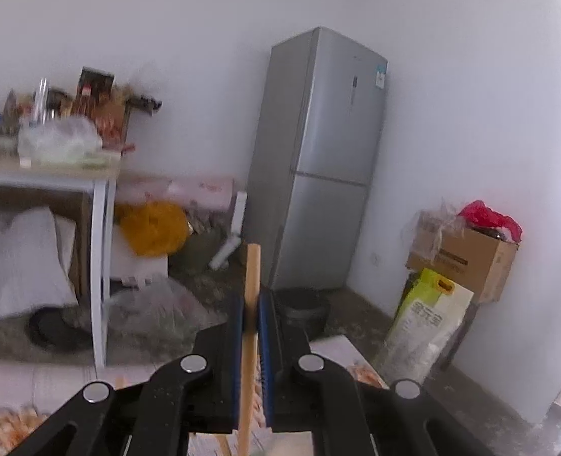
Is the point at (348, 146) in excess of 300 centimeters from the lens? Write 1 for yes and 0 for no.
0
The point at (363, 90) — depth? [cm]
I'd estimate 175.7 centimeters.
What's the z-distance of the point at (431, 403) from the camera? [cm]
Roughly 6.1 centimeters.
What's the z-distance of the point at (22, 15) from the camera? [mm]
Estimated at 1132 millimeters.
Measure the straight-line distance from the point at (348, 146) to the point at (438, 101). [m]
I get 0.642 meters.
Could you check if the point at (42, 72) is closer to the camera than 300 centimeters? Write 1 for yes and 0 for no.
1
